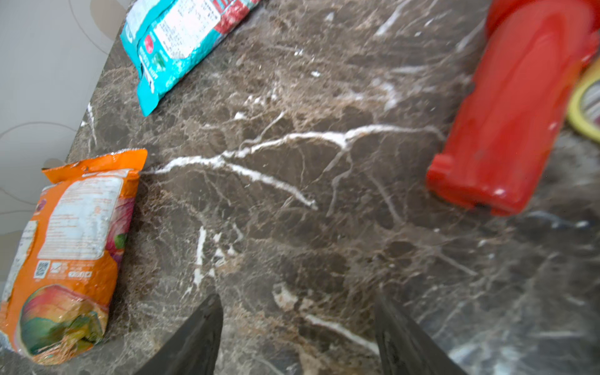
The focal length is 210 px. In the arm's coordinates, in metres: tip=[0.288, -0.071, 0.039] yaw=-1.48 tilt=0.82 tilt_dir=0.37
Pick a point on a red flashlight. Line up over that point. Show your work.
Red flashlight: pixel (513, 113)
Going straight down, the gripper lands at: (313, 294)
Offset right in the picture: about 0.095 m
Offset up in the picture: about 0.072 m
Picture right, in the arm's axes = (cos(yaw), sin(yaw)) = (cos(-1.48), sin(-1.48)) = (0.091, -0.996)
Picture up, in the arm's axes = (-sin(yaw), cos(yaw)) = (0.996, 0.091)
Move = offset right * picture right + offset up * picture up = 0.095 * (0.091, -0.996) + 0.072 * (0.996, 0.091) = (0.080, -0.088) m
New position = tip + move = (0.288, -0.071) + (0.080, -0.088) = (0.368, -0.159) m
Length of the move = sqrt(0.080^2 + (-0.088)^2) = 0.119 m
Lined up before moving (within 0.02 m)? 0.119 >= 0.02, so no
